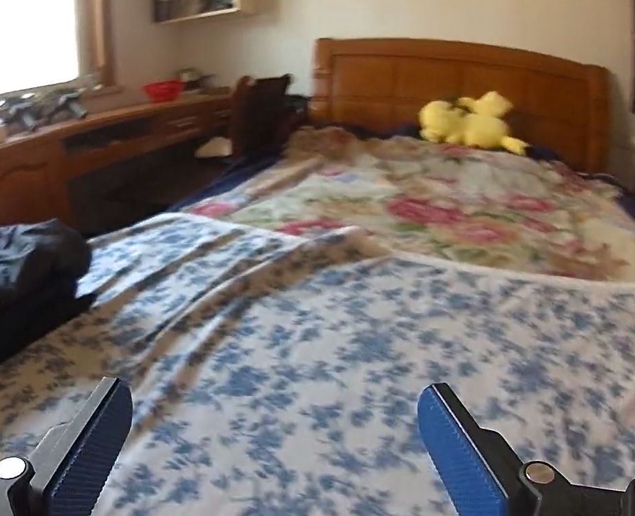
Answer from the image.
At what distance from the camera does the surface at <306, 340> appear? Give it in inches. 23.2in.
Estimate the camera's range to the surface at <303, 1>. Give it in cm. 190.8cm.
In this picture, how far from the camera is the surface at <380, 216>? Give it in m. 1.054m.
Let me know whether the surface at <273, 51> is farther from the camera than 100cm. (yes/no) Yes.
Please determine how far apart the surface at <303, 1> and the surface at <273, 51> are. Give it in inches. 13.0in.
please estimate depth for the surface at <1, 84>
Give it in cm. 129.3cm.
